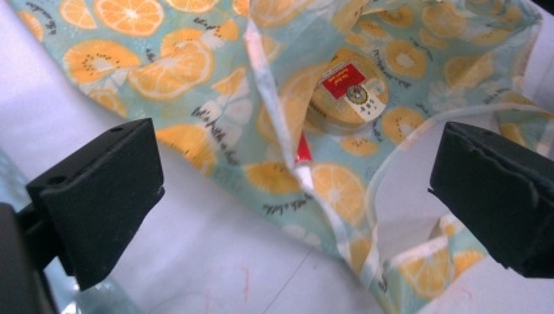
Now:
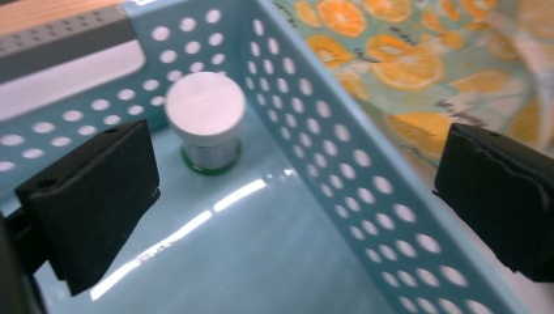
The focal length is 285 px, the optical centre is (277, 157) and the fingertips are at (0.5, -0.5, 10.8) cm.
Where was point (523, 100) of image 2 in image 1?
[252, 102]
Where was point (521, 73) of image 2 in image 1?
[249, 71]
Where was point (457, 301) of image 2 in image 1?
out of view
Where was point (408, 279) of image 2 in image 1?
out of view
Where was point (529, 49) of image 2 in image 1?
[254, 41]
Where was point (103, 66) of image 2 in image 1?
out of view
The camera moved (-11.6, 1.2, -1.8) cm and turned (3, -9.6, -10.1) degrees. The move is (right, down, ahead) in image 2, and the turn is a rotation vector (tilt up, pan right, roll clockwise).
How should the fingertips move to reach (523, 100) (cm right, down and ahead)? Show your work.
In image 1: (252, 102)
Lens distortion: small
With the camera's turn undone = (252, 102) rotated by (-3, 9.6, 10.1) degrees = (308, 118)
Parallax in x = 308 - 523 = -215 px
Pixels from centre = 308 - 277 = 31 px
Depth = (focal length * move right - pixels from centre * move ahead) / parallax = (285 * (-11.6) - 31 * (-1.8)) / (-215) = (-3306 - (-55.8)) / (-215) = -3250.2 / (-215) = 15.1 cm
Right of the camera ~ 13.2 cm
Down from the camera ~ -3.1 cm
From the fingertips = (right, down, depth) - fingertips = (13.2, -3.1, 15.1) - (0.5, -0.5, 10.8) = (12.7, -2.6, 4.3) cm
Would closing now pinch that exact spot? no
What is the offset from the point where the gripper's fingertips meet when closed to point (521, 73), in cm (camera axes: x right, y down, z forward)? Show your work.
In image 1: (249, 71)
Lens distortion: small
With the camera's turn undone = (249, 71) rotated by (-3, 9.6, 10.1) degrees = (311, 88)
Parallax in x = 311 - 521 = -210 px
Pixels from centre = 311 - 277 = 34 px
Depth = (focal length * move right - pixels from centre * move ahead) / parallax = (285 * (-11.6) - 34 * (-1.8)) / (-210) = (-3306 - (-61.2)) / (-210) = -3244.8 / (-210) = 15.5 cm
Right of the camera ~ 13.5 cm
Down from the camera ~ -4.6 cm
From the fingertips = (right, down, depth) - fingertips = (13.5, -4.6, 15.5) - (0.5, -0.5, 10.8) = (13.0, -4.1, 4.7) cm
Would closing now pinch that exact spot? no
